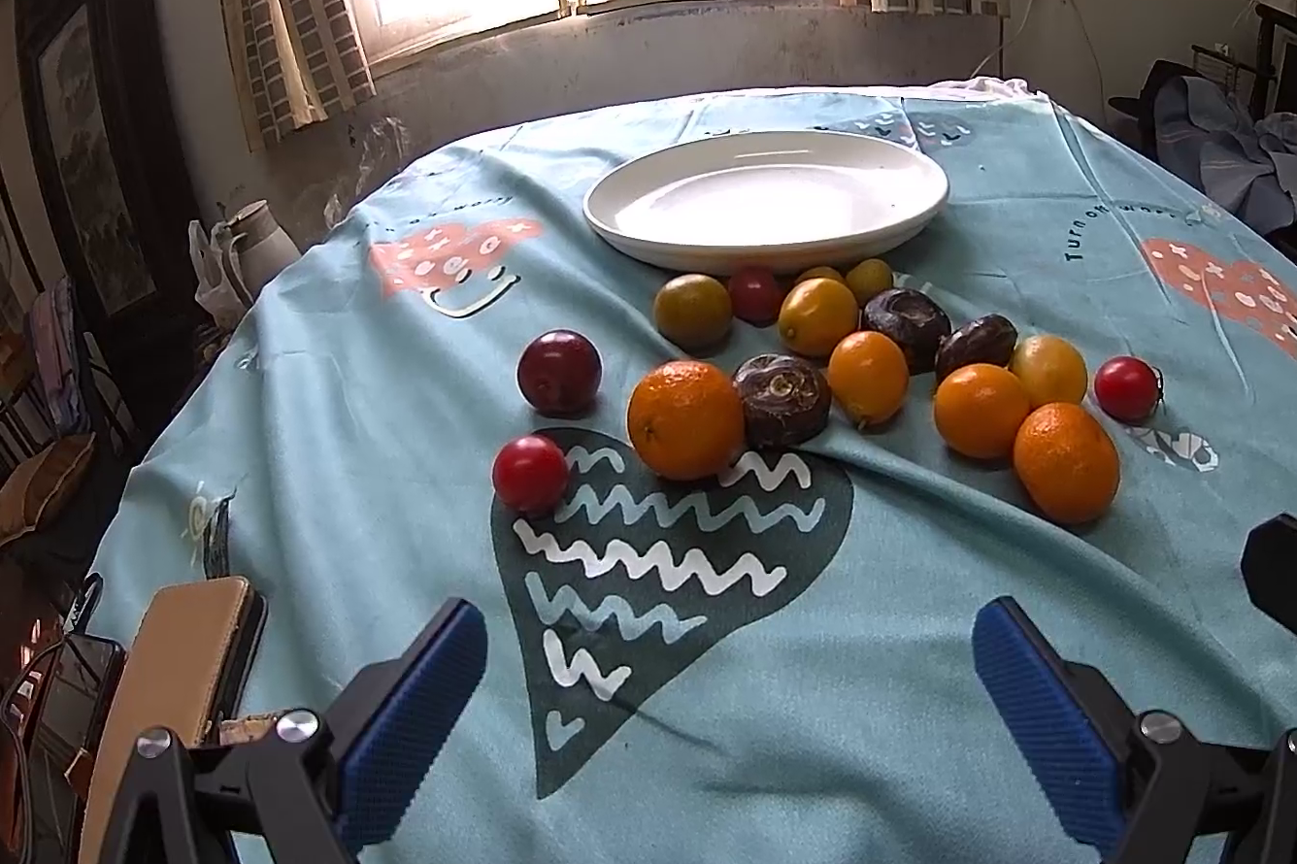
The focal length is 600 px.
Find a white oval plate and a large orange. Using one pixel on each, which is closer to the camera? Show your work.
White oval plate: at (763, 197), depth ≈ 42.9 cm
Large orange: at (687, 413), depth ≈ 21.8 cm
Compare the depths: 21.8 < 42.9
Answer: large orange
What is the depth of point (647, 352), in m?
0.302
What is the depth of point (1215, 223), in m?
0.370
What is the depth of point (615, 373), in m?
0.293
